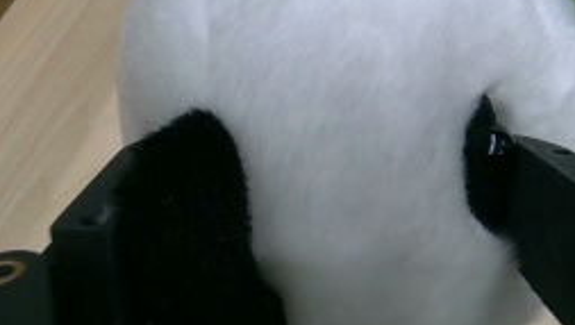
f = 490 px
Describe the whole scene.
A fuzzy white plush with black patches fills most of the view, and a shiny black bead is visible on the right-hand patch. Black gripper fingers come in from the left and right edges. A light wood-grain surface shows at the left.
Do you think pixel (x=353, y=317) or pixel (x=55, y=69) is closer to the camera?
From the camera's viewpoint, the closer of pixel (x=353, y=317) and pixel (x=55, y=69) is pixel (x=353, y=317).
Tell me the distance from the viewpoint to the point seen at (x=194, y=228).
The point seen at (x=194, y=228) lies at roughly 7.2 centimeters from the camera.
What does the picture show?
A close-up of a white plush toy with black patches, with dark gripper fingers on either side of it.
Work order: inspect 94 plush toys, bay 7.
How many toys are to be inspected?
94 plush toys
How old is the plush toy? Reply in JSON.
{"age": null, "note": "can't tell from the photo"}
